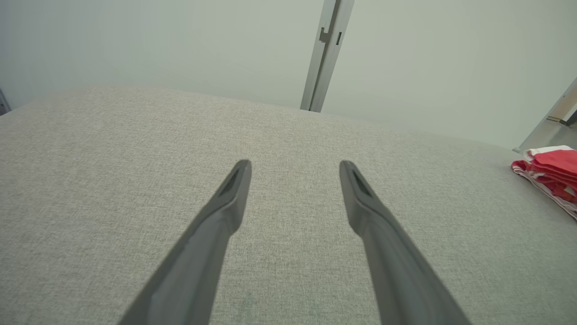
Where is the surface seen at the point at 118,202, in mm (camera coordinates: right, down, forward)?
(-154, 44, 192)

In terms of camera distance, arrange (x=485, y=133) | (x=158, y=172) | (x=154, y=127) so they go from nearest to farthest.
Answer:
(x=158, y=172) < (x=154, y=127) < (x=485, y=133)

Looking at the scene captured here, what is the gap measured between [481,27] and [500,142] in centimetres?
53.2

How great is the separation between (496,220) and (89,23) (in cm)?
96.8

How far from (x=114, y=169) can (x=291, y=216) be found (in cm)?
18.9

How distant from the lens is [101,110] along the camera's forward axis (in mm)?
306

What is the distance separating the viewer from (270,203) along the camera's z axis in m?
0.223

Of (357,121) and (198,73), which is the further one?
(198,73)

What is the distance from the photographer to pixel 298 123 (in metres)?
0.379

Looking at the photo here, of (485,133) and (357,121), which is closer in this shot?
(357,121)

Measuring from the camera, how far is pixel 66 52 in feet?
1.956

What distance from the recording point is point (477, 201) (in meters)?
0.292

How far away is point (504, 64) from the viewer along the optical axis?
72.3 centimetres

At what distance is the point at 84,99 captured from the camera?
33.1 centimetres

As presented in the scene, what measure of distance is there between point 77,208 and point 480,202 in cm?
45.9

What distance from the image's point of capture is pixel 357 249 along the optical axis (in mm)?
202

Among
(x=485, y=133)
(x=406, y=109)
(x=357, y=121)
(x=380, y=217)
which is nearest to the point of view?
(x=380, y=217)

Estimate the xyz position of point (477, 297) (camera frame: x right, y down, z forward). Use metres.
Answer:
(0.168, 0.129, 0.187)

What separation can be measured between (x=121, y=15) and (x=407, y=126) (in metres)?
0.977

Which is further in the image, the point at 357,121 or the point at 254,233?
the point at 357,121

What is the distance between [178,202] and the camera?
8.04 inches

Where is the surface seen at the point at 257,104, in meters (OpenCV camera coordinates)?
(-0.064, -0.099, 0.435)

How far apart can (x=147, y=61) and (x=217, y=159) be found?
57.4 cm
